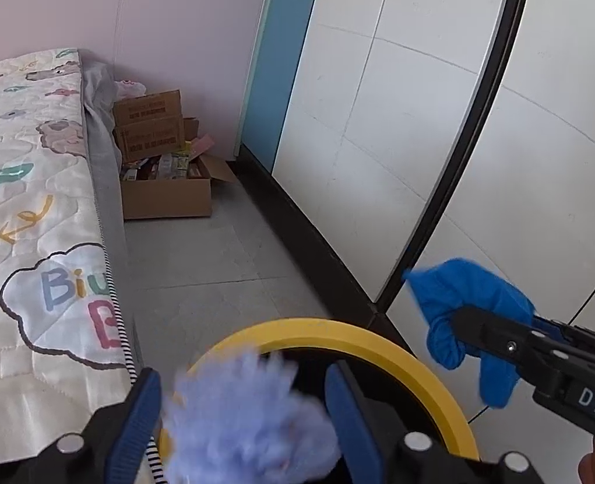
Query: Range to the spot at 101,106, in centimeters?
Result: Somewhere near 81.5 centimeters.
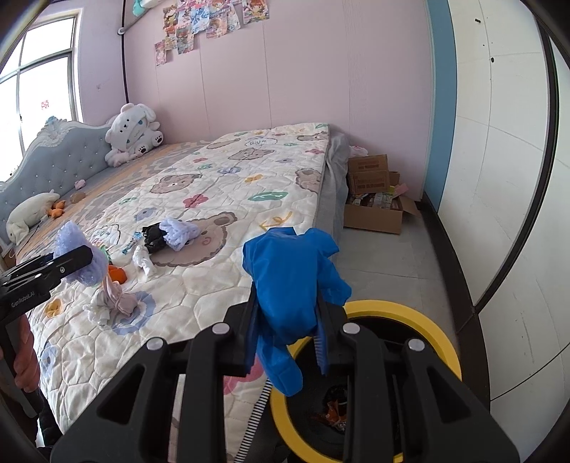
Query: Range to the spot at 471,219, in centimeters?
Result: Somewhere near 72.0 centimeters.
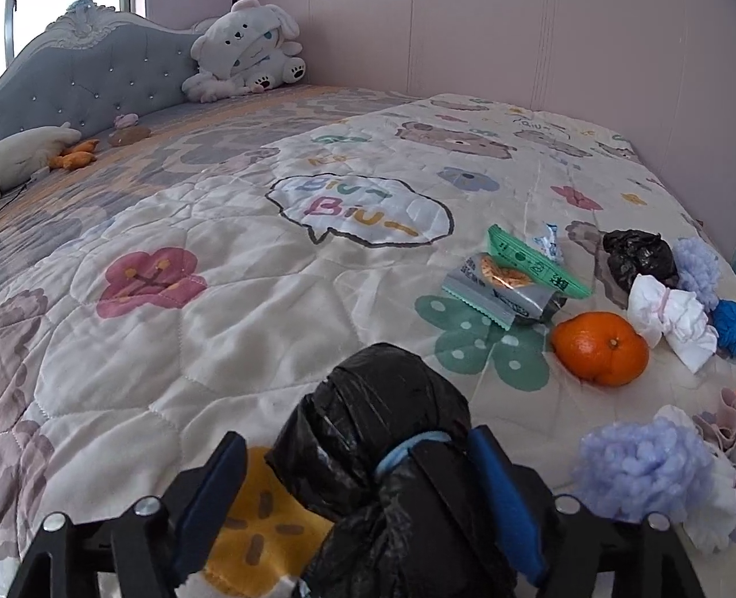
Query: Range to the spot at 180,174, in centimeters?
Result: Somewhere near 51.1 centimeters.
